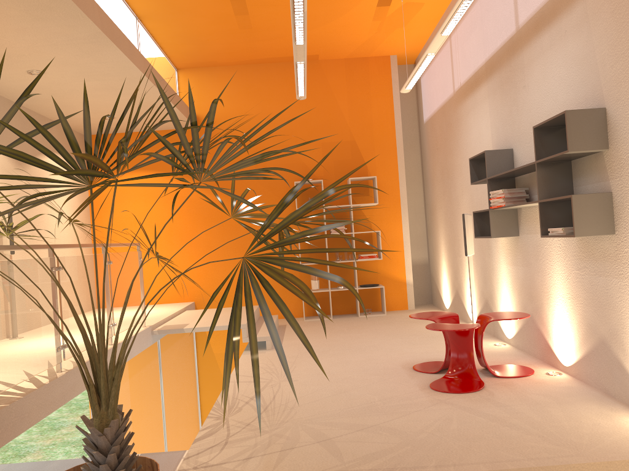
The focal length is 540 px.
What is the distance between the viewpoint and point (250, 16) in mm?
6450

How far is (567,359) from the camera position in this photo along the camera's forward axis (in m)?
4.12

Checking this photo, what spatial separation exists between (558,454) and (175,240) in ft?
21.1

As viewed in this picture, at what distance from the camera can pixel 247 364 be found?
523 cm

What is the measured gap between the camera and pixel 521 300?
4924mm

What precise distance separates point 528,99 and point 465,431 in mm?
2777

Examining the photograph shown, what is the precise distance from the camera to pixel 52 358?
3660mm

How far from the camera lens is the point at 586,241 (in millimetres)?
3722

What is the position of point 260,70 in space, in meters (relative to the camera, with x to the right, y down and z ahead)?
(-0.81, -2.48, 8.19)

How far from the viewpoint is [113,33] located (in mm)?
4679

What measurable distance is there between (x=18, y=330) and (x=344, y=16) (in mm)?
5152

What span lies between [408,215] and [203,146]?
22.0 feet

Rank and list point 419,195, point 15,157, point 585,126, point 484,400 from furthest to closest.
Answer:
point 419,195 → point 484,400 → point 585,126 → point 15,157

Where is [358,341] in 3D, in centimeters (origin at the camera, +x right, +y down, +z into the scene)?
(48, 117, 597)

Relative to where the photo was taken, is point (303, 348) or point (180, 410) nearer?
point (303, 348)

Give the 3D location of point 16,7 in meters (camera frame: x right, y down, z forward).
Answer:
(-2.11, -1.62, 3.86)

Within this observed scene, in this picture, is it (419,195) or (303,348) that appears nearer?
(303,348)

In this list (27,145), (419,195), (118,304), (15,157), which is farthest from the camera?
(419,195)

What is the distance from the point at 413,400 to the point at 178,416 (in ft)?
13.5

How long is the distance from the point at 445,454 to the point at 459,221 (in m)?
4.29

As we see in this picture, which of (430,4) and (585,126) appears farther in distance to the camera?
(430,4)

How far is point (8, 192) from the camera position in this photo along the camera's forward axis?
591 centimetres

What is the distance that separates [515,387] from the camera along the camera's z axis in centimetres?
389
